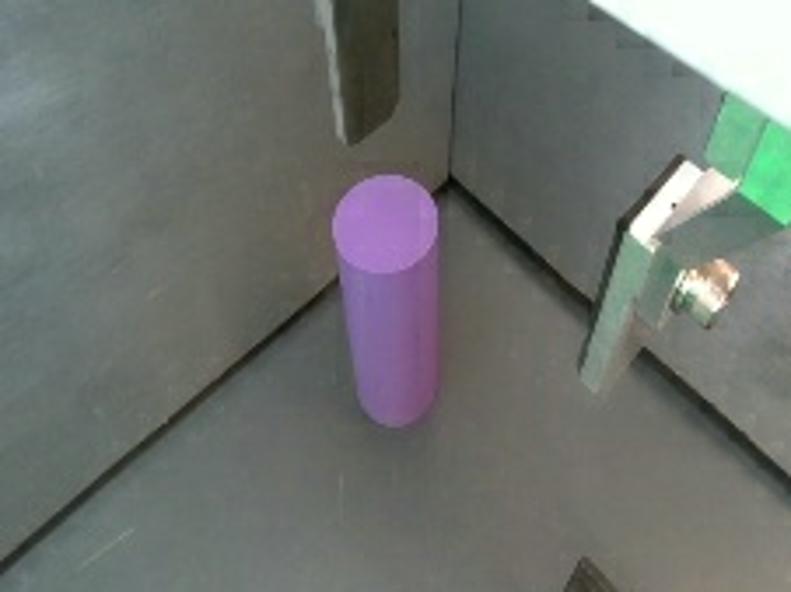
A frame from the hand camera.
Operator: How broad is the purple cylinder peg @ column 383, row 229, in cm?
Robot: approx. 4 cm
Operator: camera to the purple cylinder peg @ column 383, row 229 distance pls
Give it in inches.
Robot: approx. 10 in
